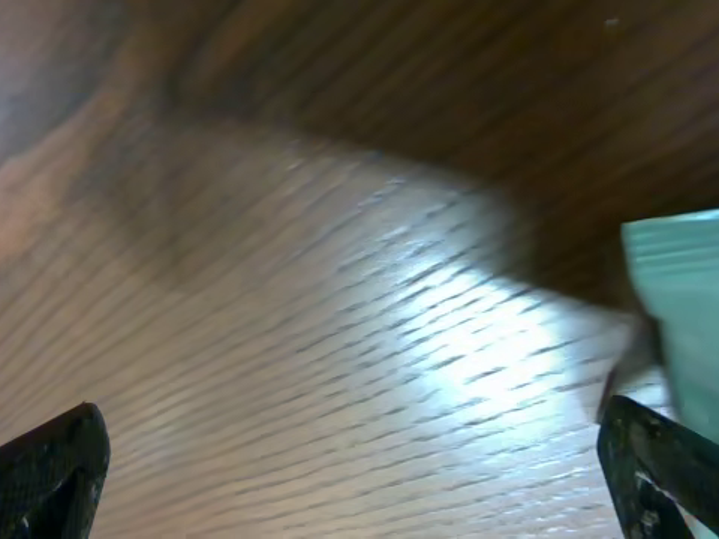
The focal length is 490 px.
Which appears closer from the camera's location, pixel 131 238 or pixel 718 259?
pixel 718 259

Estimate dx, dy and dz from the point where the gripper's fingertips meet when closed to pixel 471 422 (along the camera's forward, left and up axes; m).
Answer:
(0.016, -0.028, 0.000)

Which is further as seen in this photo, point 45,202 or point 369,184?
point 45,202

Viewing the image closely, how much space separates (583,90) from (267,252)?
66 millimetres

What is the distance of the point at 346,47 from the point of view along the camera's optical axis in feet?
0.265

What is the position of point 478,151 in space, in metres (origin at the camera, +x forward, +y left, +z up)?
(0.083, -0.020, 0.020)

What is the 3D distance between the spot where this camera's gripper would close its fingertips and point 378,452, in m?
0.031

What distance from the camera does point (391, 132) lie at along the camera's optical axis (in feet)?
0.281

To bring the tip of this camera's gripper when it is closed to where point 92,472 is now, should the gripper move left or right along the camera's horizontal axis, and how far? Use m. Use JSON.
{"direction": "left", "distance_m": 0.047}

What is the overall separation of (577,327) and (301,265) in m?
0.056

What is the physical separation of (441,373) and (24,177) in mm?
107

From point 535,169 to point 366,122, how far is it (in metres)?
0.030

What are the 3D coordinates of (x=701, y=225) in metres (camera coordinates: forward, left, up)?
(0.076, -0.053, 0.007)

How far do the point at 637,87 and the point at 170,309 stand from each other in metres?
0.106

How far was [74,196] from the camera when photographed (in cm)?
11.0

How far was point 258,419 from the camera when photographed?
12.8 centimetres

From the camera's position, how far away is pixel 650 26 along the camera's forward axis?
2.74 inches

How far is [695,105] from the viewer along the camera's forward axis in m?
0.073

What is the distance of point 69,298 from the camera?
0.415 feet

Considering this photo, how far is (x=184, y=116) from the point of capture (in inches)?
3.70

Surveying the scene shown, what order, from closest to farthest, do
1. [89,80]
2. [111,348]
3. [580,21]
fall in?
1. [580,21]
2. [89,80]
3. [111,348]

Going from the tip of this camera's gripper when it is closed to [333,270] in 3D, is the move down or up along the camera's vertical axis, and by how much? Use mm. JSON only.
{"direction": "up", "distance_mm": 34}

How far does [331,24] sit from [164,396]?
0.348 ft

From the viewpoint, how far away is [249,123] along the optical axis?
0.091 metres

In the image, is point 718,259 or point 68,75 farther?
point 68,75

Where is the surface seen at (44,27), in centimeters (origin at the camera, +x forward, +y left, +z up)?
(9.3, 6.2, 4.8)

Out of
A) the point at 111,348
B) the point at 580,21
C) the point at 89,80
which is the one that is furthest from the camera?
the point at 111,348
